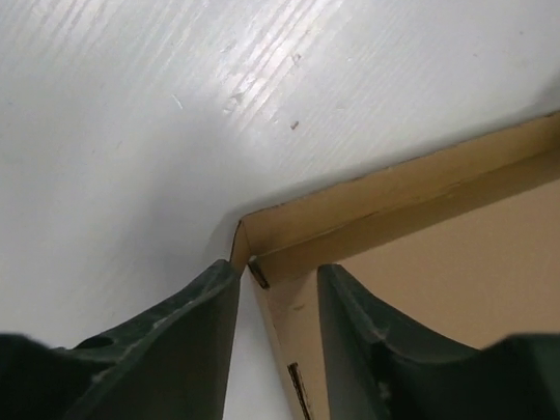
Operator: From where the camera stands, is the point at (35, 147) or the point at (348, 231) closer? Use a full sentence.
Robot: Looking at the point at (35, 147) and the point at (348, 231), what sits nearer the lens is the point at (35, 147).
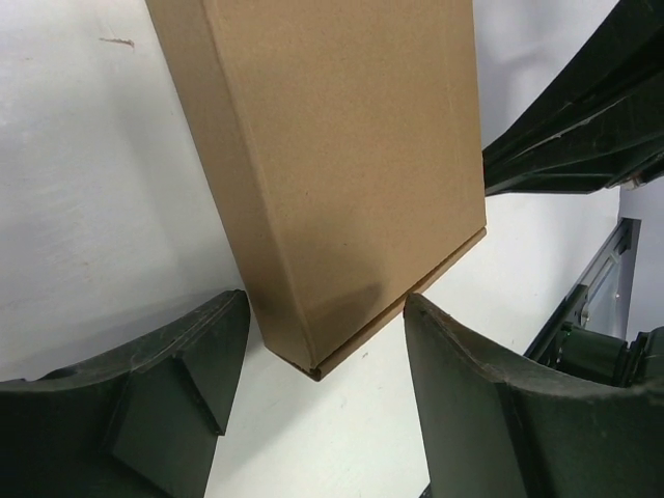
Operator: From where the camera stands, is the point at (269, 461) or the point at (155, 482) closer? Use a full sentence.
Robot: Looking at the point at (269, 461) and the point at (155, 482), what sits nearer the lens is the point at (155, 482).
